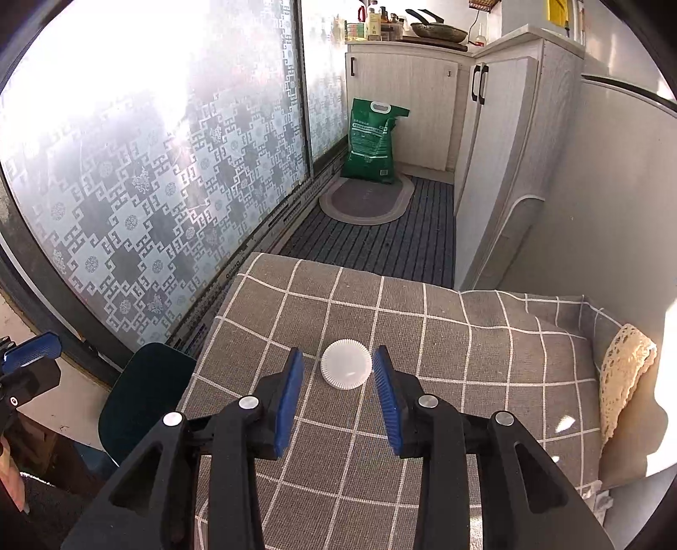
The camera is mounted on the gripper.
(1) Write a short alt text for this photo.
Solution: A gripper's two jaws reach toward a small round white object on a cloth-covered table, with a kitchen area behind.
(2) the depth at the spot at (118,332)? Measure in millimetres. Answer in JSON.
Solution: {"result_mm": 365}
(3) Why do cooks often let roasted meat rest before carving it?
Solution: Resting helps the meat hold on to more of its juices when it is cut.
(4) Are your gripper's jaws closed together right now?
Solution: No, there is a gap between your two jaws.
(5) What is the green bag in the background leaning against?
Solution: A pale cabinet
